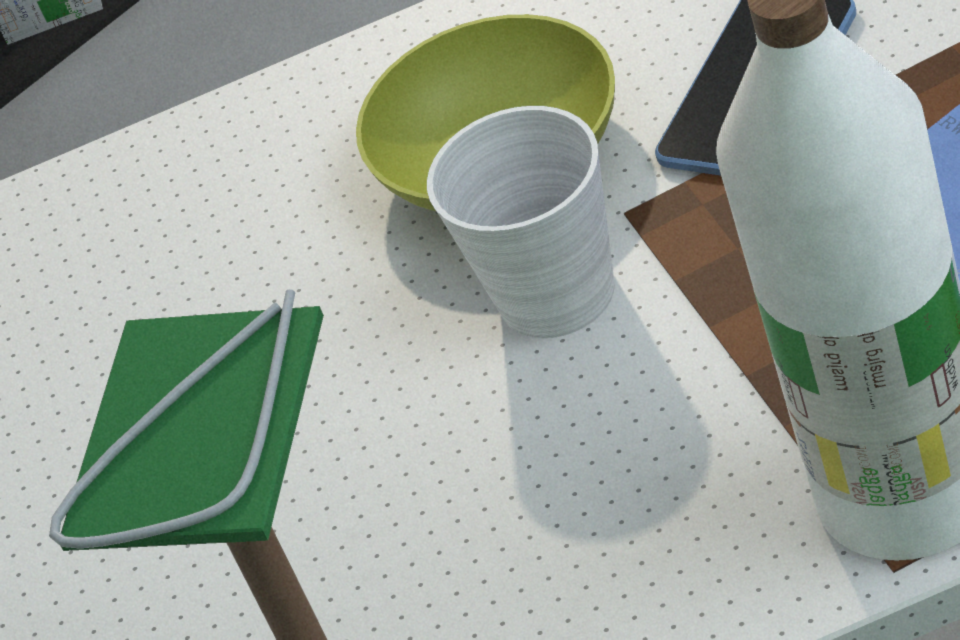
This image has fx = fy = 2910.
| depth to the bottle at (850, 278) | 4 ft |
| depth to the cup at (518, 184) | 5 ft |
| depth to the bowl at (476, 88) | 5 ft |
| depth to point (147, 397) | 4 ft |
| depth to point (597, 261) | 5 ft |
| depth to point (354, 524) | 5 ft |
